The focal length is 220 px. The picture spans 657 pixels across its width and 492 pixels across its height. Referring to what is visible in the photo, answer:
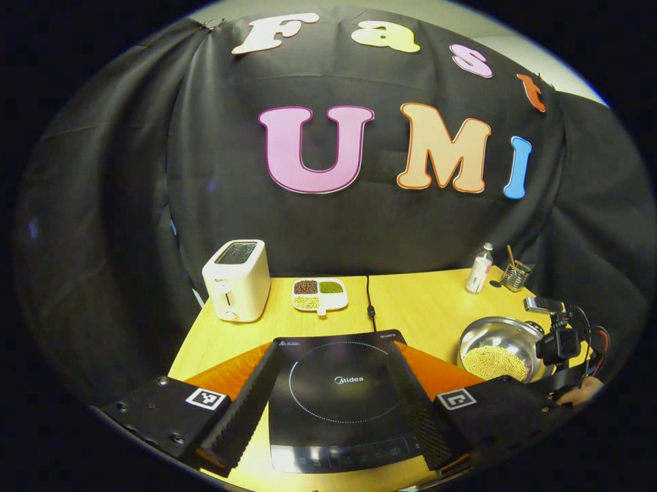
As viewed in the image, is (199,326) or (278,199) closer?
(199,326)

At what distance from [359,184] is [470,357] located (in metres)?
0.564

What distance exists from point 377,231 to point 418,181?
21.0 centimetres

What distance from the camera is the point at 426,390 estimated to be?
0.078 metres

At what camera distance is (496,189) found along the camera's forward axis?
58.7cm

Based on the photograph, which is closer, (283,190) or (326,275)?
(283,190)

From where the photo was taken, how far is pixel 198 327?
16.89 inches

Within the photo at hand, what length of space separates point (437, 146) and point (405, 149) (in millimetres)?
98

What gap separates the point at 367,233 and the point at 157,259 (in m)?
0.715

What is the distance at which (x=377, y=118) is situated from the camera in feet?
1.619

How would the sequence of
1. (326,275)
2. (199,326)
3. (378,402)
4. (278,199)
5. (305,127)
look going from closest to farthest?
(378,402) < (199,326) < (305,127) < (278,199) < (326,275)

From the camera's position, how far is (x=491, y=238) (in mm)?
671

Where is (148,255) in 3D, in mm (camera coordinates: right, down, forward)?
(-592, 31, 540)

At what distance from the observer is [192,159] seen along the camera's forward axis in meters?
0.532

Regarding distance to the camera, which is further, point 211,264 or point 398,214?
point 398,214

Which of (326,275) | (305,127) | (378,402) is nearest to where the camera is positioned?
(378,402)

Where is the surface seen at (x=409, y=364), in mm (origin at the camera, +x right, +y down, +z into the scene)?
(50, 83, 110)

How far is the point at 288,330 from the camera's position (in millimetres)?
459

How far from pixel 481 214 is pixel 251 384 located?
0.819 m

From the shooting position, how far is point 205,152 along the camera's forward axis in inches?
20.83

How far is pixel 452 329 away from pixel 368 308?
0.759ft

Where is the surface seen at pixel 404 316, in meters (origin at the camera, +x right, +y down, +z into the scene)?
(0.196, 0.206, 0.511)

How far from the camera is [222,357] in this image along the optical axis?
355 millimetres
